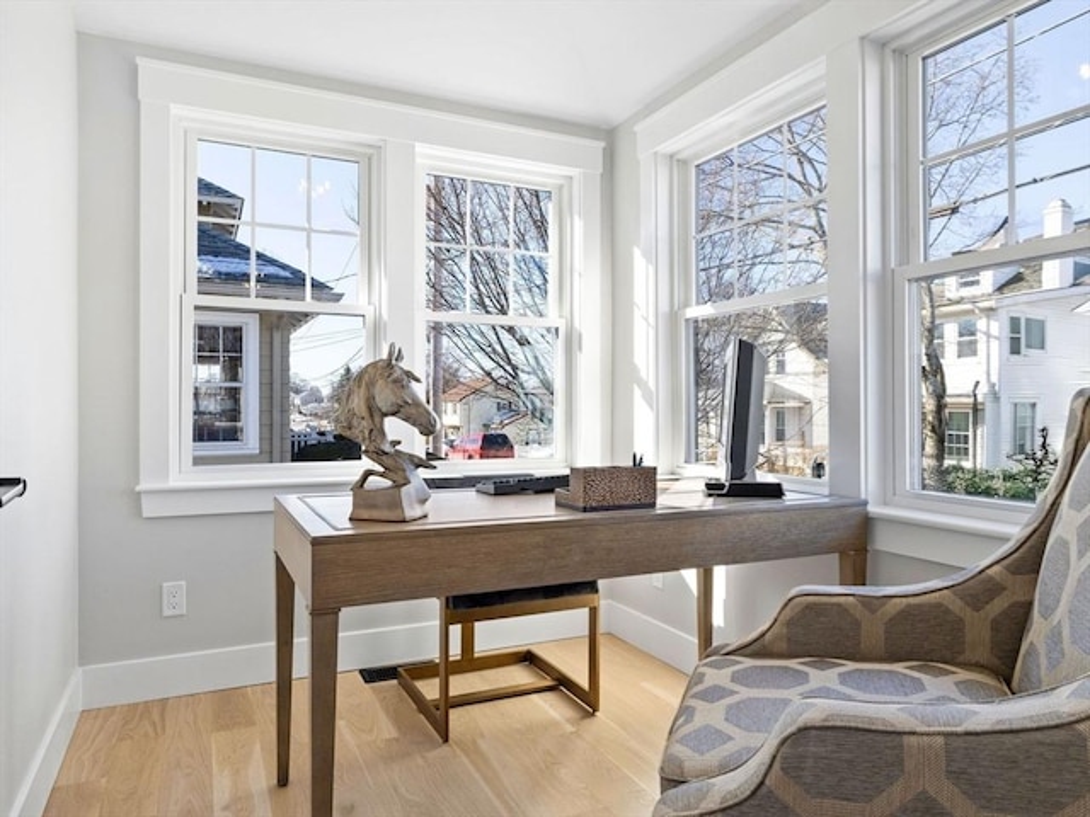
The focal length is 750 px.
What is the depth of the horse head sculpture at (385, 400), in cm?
165.2
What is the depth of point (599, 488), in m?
1.870
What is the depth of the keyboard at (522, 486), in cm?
218.4
